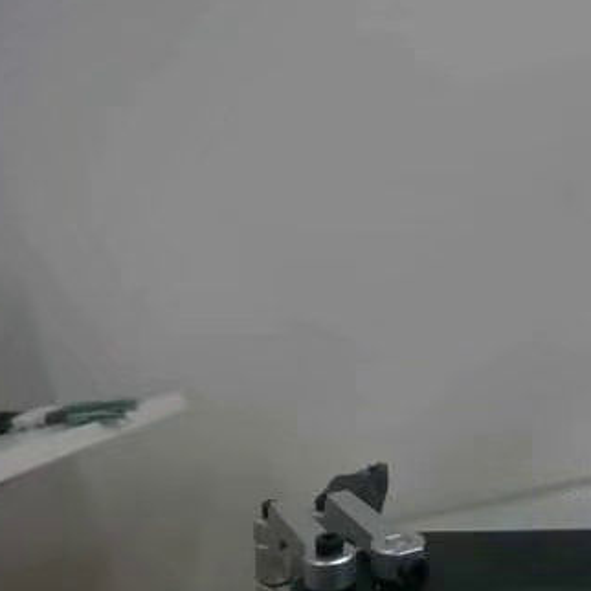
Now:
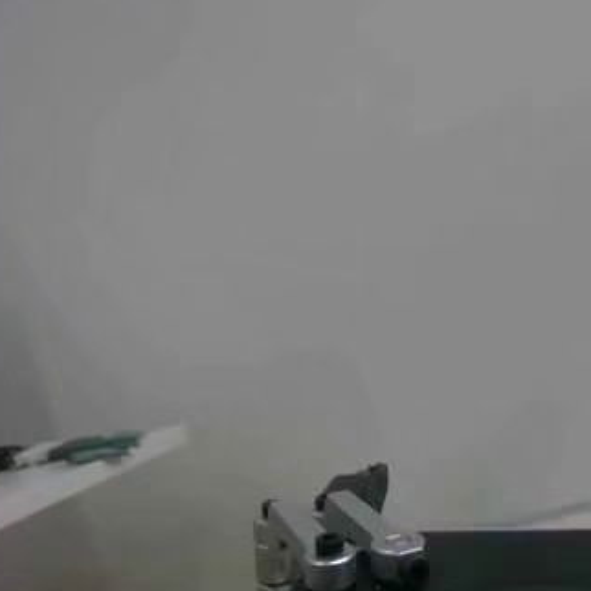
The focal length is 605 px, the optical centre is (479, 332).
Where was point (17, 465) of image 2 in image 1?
[15, 428]
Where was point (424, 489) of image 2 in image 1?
[422, 462]
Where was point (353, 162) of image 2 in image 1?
[354, 132]
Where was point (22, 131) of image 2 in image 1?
[22, 96]
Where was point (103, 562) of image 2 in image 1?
[102, 530]
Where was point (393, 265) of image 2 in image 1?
[393, 236]
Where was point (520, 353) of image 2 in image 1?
[519, 327]
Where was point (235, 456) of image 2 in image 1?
[233, 426]
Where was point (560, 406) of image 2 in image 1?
[559, 381]
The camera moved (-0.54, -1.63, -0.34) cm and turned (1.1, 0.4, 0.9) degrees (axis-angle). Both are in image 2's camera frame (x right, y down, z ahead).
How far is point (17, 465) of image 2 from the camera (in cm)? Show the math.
Same point in image 1: (15, 428)
Lens distortion: too large to triangulate
Estimated depth ≈ 55.3 cm
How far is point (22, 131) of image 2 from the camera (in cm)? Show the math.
Same point in image 1: (22, 96)
Lens distortion: too large to triangulate
Estimated depth ≈ 69.8 cm
